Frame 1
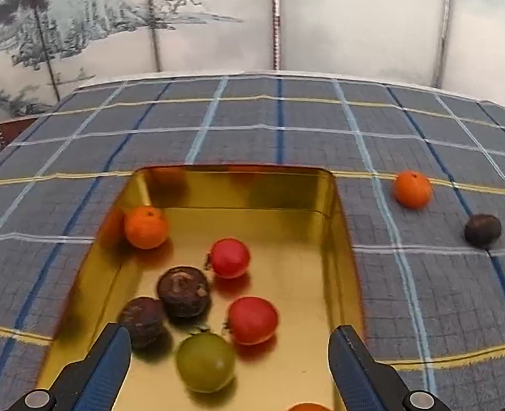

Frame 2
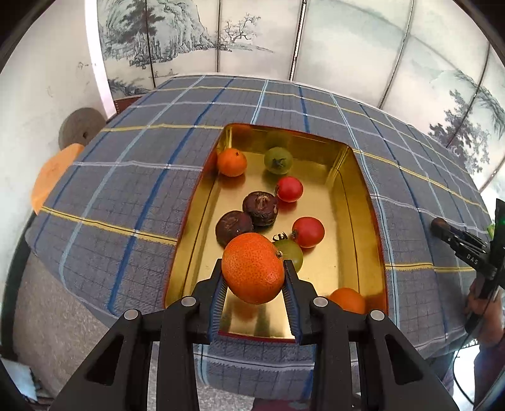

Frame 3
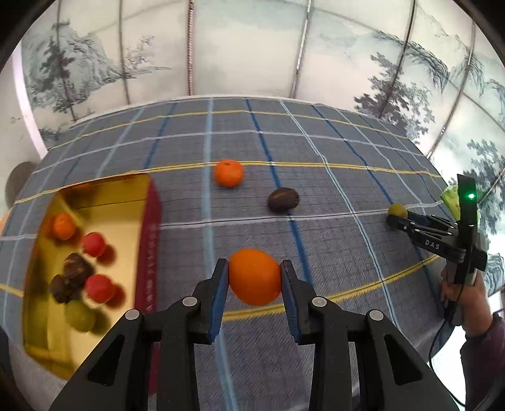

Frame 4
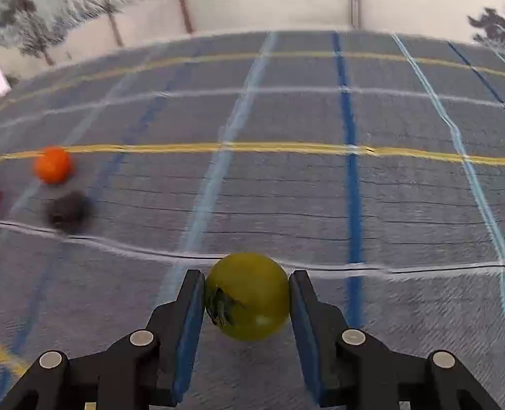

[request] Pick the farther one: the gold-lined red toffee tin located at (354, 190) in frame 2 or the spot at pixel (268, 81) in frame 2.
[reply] The spot at pixel (268, 81) in frame 2 is further.
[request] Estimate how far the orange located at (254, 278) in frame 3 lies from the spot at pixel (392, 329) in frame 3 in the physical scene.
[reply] roughly 77 millimeters
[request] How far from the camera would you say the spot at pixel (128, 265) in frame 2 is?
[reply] That's 168 millimeters.
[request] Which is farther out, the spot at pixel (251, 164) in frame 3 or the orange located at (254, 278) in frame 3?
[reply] The spot at pixel (251, 164) in frame 3 is deeper.
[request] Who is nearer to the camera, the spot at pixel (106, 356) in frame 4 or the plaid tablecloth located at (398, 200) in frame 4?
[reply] The nearer one is the spot at pixel (106, 356) in frame 4.
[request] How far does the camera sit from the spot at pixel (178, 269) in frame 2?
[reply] I'd say 138 millimeters.
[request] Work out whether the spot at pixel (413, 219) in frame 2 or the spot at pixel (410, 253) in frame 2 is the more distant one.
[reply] The spot at pixel (413, 219) in frame 2, I'd say.
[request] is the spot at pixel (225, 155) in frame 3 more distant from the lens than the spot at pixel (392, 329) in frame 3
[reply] yes
